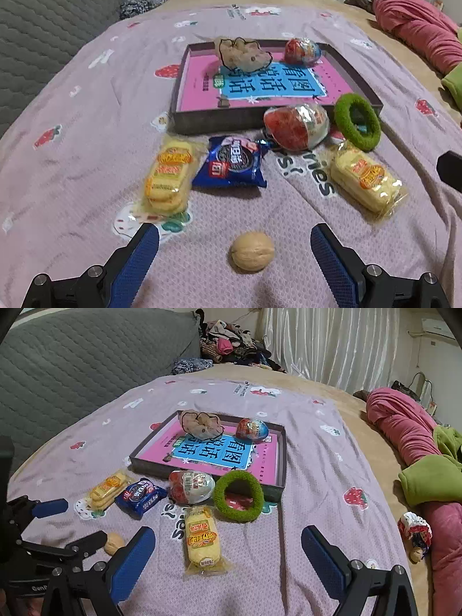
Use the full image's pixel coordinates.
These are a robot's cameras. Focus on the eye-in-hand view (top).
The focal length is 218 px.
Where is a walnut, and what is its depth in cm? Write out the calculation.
Position in the image: (252, 256)
Edges: (229, 252), (275, 252)
Size in pixels = 275 − 229 = 46 px
Actual size ≈ 3.6 cm
Distance = focal length × actual size ÷ size in pixels = 218 × 3.6 ÷ 46 = 17.1 cm
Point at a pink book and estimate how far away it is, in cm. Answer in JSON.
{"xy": [268, 86], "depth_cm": 33.3}
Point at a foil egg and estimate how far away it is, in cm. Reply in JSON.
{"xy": [302, 50], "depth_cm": 35.0}
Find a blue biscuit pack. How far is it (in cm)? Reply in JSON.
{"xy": [231, 165], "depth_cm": 21.5}
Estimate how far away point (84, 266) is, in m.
0.155
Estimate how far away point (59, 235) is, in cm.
17.3
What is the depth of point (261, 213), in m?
0.200
